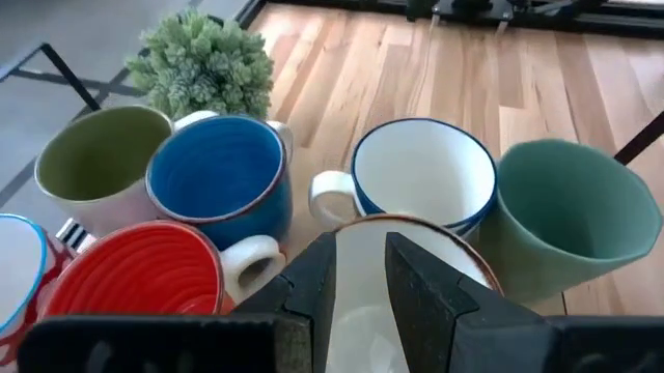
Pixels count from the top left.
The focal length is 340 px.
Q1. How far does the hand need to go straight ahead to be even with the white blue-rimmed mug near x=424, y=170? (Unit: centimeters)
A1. 10.3 centimeters.

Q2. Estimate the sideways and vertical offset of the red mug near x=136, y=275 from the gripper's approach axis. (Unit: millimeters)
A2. 126 millimeters to the left / 59 millimeters down.

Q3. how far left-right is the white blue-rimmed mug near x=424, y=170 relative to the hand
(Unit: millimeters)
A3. 45 millimeters to the right.

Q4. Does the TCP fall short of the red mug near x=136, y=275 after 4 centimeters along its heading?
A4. Yes.

